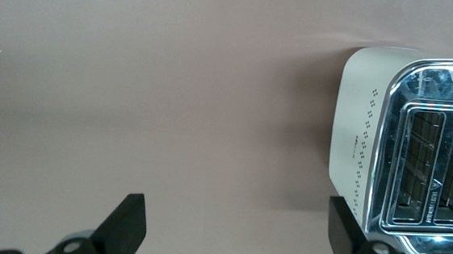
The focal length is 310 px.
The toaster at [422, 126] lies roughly 28.9 cm from the fingertips.
